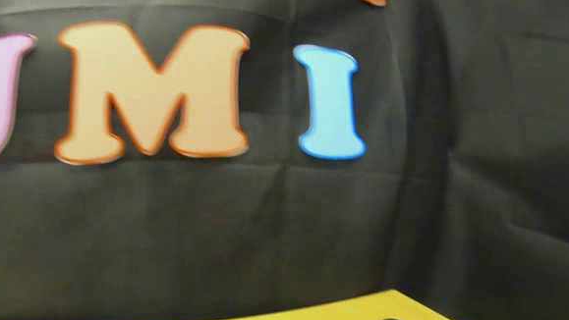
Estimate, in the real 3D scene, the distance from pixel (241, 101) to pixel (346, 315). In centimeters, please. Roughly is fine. 52 centimeters
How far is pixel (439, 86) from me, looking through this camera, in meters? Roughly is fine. 0.74 meters
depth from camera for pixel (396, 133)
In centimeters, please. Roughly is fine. 69 centimeters
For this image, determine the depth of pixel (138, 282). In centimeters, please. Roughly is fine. 47 centimeters
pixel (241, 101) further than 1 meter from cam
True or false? false
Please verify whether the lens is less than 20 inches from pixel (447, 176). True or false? false
